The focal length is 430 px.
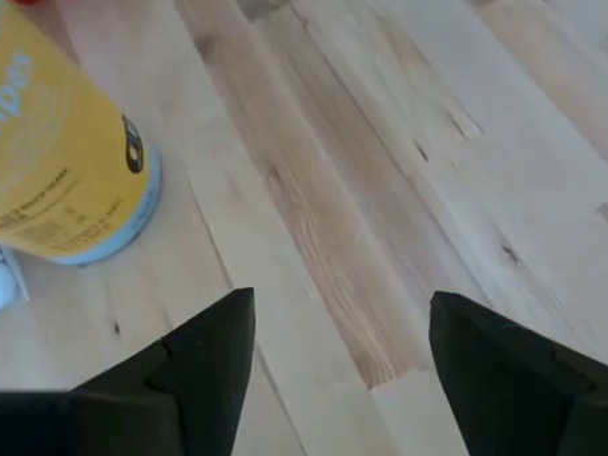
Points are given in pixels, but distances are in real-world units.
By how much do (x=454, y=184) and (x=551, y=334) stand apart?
0.094 m

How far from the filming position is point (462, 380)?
0.289ft

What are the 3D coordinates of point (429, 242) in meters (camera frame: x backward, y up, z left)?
(-0.244, -0.008, -0.070)

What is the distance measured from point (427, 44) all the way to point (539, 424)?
27.1cm

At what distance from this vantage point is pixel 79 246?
0.831ft

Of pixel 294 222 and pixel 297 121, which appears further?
pixel 297 121

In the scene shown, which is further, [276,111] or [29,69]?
[276,111]

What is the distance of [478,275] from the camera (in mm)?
234

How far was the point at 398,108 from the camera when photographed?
27.4 cm

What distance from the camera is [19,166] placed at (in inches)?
7.38

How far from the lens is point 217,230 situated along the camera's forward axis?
271mm

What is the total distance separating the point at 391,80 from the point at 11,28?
0.680 ft

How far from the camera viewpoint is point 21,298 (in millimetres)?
280

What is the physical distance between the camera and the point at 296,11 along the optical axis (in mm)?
315

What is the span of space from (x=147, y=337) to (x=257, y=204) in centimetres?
10.4

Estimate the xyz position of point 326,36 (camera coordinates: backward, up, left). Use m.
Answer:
(-0.303, 0.134, -0.016)

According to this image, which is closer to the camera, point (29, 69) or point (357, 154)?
point (29, 69)
